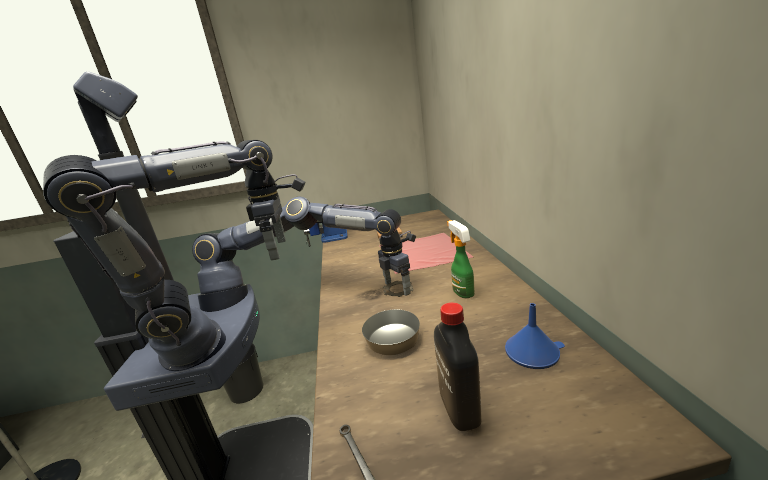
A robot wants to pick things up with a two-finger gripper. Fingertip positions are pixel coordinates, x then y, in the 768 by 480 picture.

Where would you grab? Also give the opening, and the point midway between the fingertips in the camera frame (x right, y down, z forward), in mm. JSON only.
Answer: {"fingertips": [[431, 330], [473, 317]], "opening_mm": 81, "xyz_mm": [120, 147, 599]}

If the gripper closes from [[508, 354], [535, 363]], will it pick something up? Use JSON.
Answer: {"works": false, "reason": "slips"}

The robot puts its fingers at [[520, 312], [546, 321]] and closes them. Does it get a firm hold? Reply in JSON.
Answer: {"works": true}

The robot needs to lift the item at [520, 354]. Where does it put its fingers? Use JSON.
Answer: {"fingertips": [[519, 320], [547, 316]]}

